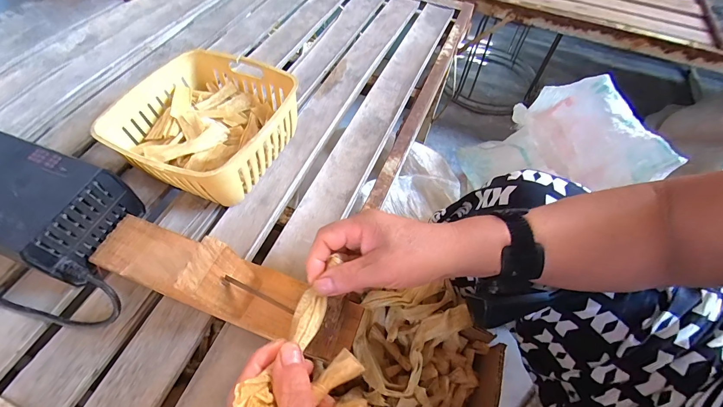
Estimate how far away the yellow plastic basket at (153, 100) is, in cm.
42.0
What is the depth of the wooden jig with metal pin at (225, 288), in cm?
30.4
